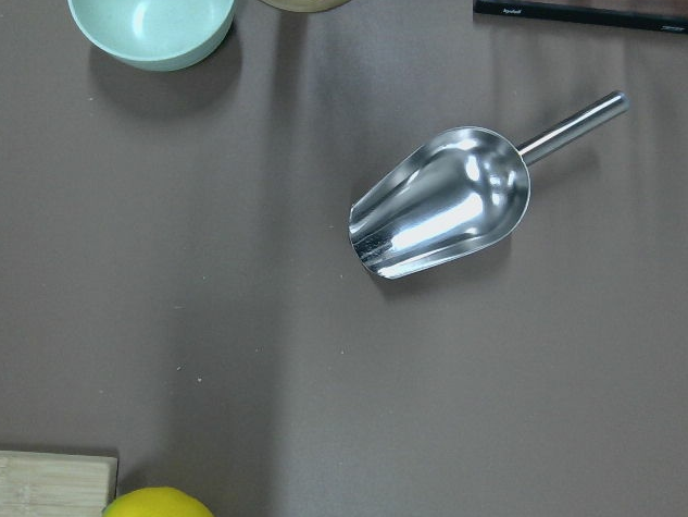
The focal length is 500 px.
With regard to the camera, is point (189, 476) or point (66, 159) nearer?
point (189, 476)

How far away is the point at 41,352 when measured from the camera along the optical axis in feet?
1.351

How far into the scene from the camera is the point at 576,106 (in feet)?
1.470

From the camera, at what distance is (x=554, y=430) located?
41.0 centimetres

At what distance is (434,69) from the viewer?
0.451 m

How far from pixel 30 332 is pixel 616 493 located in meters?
0.495

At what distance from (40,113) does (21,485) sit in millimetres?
307

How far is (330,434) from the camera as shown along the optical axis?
40.7 cm

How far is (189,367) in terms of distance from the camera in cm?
41.2

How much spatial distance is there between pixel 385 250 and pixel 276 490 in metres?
0.210

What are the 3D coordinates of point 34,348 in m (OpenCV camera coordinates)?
(-0.254, 0.074, 0.412)

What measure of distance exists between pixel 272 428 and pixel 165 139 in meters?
0.261

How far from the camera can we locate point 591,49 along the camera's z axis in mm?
455

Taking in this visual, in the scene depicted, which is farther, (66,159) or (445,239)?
(66,159)

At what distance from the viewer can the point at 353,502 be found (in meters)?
0.400

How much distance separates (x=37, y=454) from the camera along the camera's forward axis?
1.279ft

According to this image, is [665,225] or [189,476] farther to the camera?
[665,225]

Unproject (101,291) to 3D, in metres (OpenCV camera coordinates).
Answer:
(-0.202, 0.027, 0.419)

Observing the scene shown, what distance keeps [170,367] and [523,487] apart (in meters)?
0.301

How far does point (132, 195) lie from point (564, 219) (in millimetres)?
373

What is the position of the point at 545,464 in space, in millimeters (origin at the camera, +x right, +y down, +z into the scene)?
(162, 166, 406)
